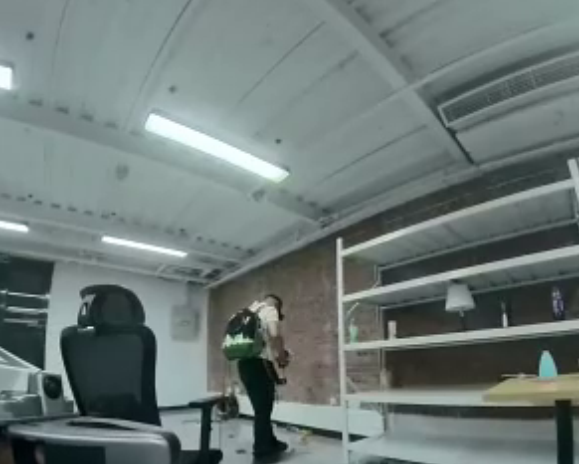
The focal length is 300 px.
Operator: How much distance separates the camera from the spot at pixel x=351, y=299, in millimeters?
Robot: About 2407 millimeters from the camera.
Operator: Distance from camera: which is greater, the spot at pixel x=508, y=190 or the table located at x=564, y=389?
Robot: That's the spot at pixel x=508, y=190.
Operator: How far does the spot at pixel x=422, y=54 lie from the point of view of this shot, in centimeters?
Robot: That's 193.3 centimeters.
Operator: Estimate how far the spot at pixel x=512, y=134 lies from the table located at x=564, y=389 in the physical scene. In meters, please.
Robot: I get 2.036 meters.
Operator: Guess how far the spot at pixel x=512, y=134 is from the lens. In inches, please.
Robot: I'd say 77.2 inches.
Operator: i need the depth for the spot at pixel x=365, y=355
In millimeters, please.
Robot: Close to 2832 millimeters.
